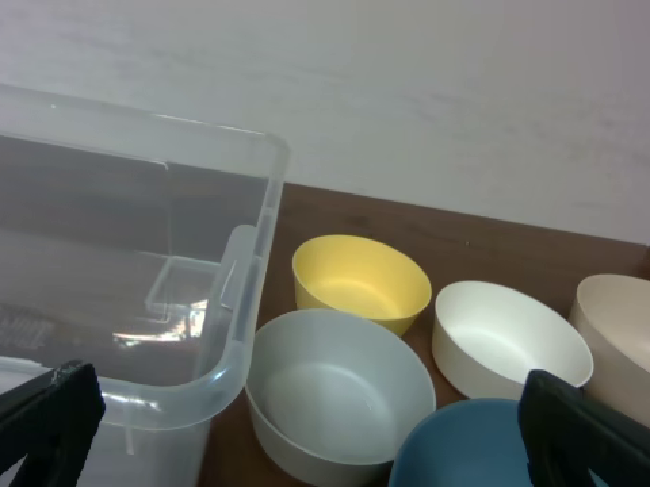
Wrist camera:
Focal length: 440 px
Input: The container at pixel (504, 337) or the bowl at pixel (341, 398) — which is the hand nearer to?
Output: The bowl.
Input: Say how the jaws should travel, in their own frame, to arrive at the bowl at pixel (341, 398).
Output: Right 0.026 m / down 0.153 m / forward 0.159 m.
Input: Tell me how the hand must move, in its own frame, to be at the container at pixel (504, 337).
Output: Right 0.175 m / down 0.165 m / forward 0.244 m.
